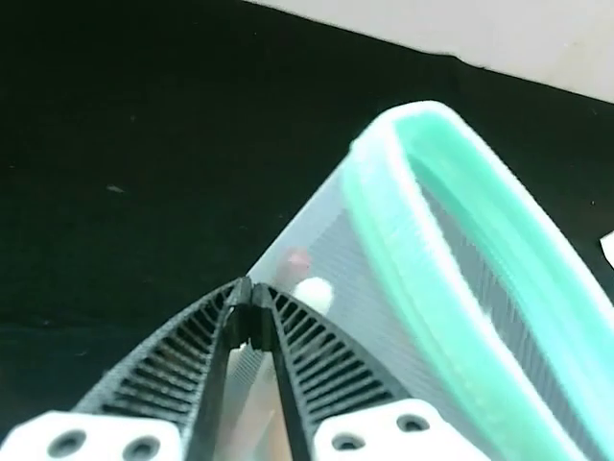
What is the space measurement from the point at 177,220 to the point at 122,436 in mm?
301

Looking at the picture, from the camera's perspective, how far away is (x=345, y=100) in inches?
16.57

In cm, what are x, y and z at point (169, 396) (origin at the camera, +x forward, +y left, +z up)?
(8.6, 2.5, -3.4)

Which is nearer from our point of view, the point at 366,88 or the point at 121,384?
the point at 121,384

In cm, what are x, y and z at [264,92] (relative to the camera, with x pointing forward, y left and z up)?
(44.5, 3.3, 13.5)

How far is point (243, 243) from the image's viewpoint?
13.32 inches

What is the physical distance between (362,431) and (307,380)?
1.9cm

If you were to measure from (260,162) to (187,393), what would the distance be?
0.313 m

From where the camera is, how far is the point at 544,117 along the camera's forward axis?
0.372 m

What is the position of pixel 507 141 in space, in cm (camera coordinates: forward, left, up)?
(36.2, -17.4, 6.9)

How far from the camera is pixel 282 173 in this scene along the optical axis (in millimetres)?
376

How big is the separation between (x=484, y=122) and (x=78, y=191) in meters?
0.363

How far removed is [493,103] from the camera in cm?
39.2

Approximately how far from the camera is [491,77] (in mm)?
413

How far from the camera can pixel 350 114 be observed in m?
0.408

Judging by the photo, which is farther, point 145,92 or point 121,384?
point 145,92

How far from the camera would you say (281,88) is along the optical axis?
0.446 m

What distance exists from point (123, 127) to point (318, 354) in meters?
0.392

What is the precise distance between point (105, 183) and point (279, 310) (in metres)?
0.330

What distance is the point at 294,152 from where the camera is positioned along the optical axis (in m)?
0.390
